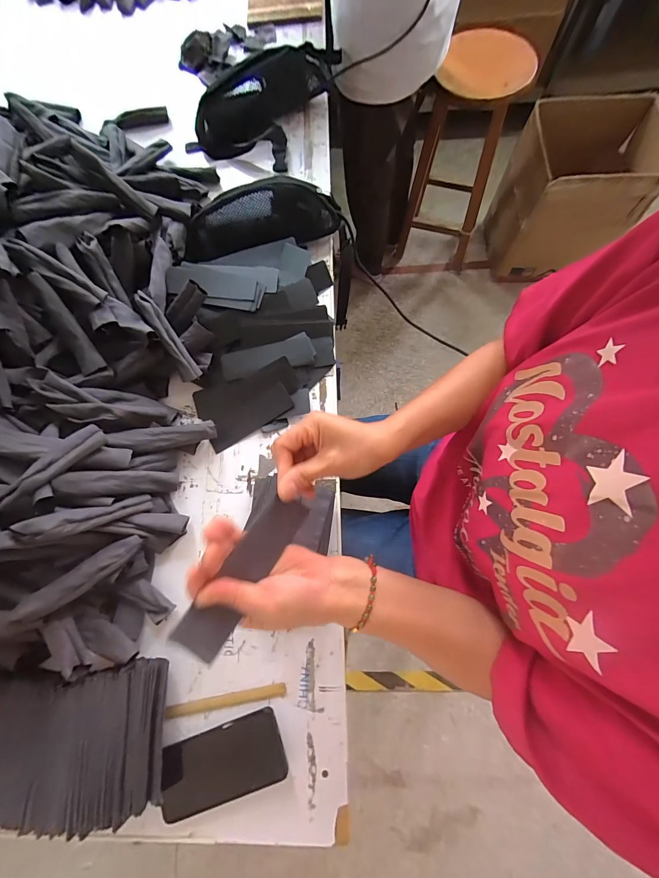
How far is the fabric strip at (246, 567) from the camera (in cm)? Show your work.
Endpoints: (298, 499), (194, 656)
Actual span ≈ 16.8 cm
Span in pixels = √((298 - 194)² + (656 - 499)²) = 188 px
Focal length ≈ 340 px
Distance from the camera = focal length × actual span / span in pixels = 340 × 16.8 / 188 = 30.4 cm
